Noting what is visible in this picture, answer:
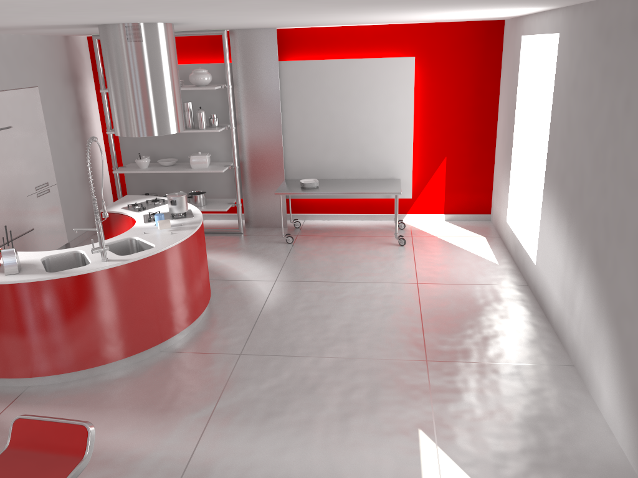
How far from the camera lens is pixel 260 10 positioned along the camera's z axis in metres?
3.71

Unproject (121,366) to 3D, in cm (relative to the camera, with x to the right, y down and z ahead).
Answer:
(-157, 102, 439)

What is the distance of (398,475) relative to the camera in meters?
3.20

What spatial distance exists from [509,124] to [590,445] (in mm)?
4138

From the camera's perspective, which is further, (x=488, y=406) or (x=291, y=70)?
(x=291, y=70)

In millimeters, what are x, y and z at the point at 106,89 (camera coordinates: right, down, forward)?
(-2726, -1920, 7078)

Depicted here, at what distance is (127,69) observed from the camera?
4745 millimetres

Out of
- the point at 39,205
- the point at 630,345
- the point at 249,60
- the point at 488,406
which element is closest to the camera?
the point at 630,345

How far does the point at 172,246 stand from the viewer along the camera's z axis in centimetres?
450

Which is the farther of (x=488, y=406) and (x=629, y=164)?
(x=488, y=406)

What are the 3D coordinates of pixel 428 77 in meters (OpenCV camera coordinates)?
(1.42, -2.09, 7.15)

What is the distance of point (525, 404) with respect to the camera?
378 cm

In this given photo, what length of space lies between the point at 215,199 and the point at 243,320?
2.95 m

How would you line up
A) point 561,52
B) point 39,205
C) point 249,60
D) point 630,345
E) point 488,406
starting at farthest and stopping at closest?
point 249,60 > point 39,205 > point 561,52 > point 488,406 > point 630,345

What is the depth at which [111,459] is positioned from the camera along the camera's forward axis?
11.2ft

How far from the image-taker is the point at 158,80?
485cm

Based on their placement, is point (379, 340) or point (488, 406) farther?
point (379, 340)

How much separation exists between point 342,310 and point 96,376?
2202 mm

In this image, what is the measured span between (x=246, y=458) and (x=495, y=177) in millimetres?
5311

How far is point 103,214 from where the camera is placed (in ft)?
13.7

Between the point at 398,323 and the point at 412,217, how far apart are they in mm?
3095

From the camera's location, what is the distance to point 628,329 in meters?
3.27

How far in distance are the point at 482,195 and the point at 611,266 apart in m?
4.14
